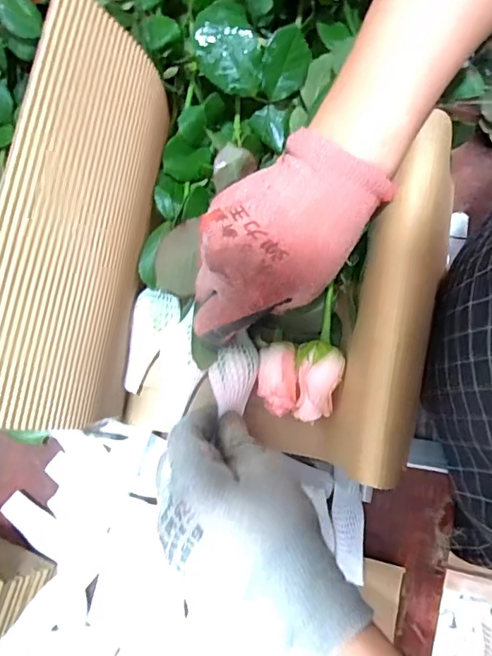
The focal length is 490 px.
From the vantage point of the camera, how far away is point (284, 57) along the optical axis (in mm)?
315

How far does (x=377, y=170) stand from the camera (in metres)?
0.249

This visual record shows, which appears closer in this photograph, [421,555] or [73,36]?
[73,36]

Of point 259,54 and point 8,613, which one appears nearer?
point 259,54

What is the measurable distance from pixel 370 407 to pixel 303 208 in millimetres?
115

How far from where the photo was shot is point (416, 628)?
0.397 meters

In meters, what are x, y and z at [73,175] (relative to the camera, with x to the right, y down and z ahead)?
(-0.097, -0.087, 0.272)

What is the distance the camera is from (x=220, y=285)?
0.867ft

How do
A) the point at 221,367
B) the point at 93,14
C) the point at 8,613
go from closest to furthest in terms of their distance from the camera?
the point at 93,14
the point at 221,367
the point at 8,613

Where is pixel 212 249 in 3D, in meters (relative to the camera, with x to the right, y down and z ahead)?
(-0.018, -0.042, 0.259)

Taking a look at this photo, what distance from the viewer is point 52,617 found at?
37.7 centimetres

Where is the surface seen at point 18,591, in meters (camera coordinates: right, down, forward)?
(-0.163, 0.188, 0.358)

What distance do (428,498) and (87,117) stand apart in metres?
0.380

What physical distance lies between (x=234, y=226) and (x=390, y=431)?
0.137 m

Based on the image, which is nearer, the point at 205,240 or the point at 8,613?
the point at 205,240

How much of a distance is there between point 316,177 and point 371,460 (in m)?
0.150

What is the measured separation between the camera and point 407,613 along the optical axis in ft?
1.308

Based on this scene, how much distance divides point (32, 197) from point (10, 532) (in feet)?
0.951

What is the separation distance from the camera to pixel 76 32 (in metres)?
0.242

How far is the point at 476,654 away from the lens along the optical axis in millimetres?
1091

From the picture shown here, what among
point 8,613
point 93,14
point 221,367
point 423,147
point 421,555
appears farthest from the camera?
point 421,555

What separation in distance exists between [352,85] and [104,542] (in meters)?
0.366

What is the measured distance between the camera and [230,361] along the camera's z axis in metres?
0.310
